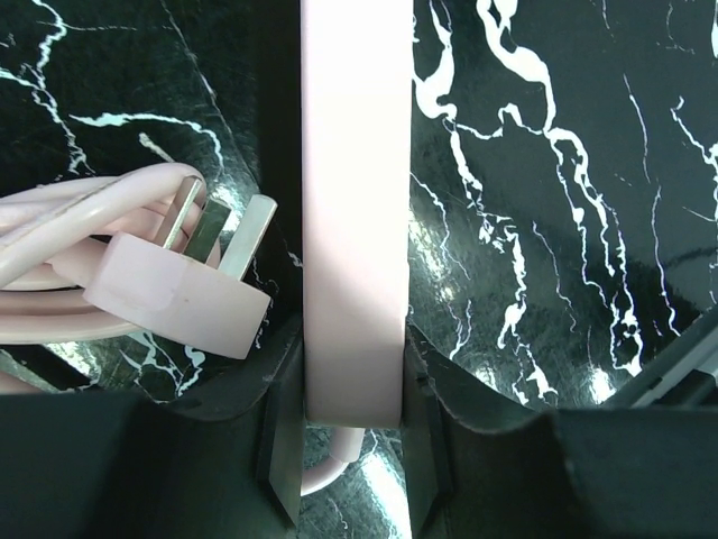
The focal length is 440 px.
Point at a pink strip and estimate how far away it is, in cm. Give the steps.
Pixel: (353, 202)
Opposite edges: (302, 213), (407, 213)
Size in the image = 407 − 302 = 105 px
Real size ≈ 2.7 cm
Distance = focal length × real size / size in the image = 440 × 2.7 / 105 = 11.3 cm
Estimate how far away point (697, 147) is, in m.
0.23
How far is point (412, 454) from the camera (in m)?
0.11
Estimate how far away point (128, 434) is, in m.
0.04
